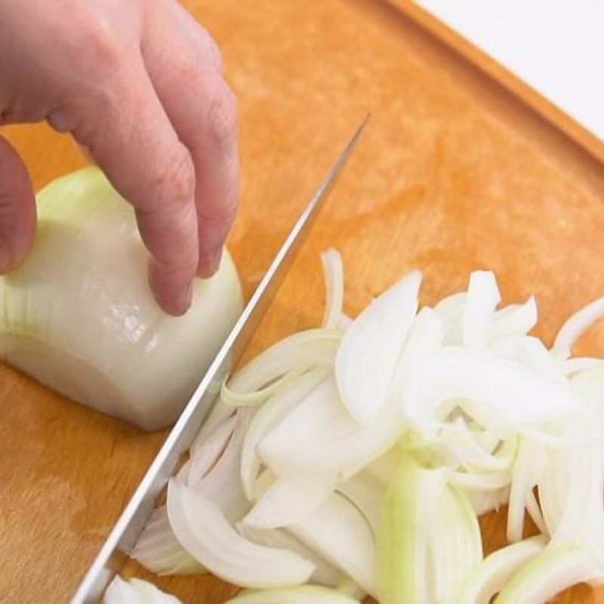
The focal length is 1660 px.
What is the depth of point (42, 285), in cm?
56.9
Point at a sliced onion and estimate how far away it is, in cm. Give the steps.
Position in the image: (485, 390)
Opposite edges: (407, 384), (579, 399)
Size in the image = √((579 − 407)² + (399 − 384)²) = 173 px
True size ≈ 5.9 cm
Distance from the camera = focal length × true size ÷ size in the image = 1660 × 5.9 ÷ 173 = 56.6 cm
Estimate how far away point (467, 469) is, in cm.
56.1
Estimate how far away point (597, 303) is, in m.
0.63
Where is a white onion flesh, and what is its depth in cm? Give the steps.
Position in the image: (376, 349)
Opposite edges: (350, 414), (414, 272)
Size in the image = √((414 − 350)² + (414 − 272)²) = 156 px
True size ≈ 5.3 cm
Distance from the camera = focal length × true size ÷ size in the image = 1660 × 5.3 ÷ 156 = 56.4 cm
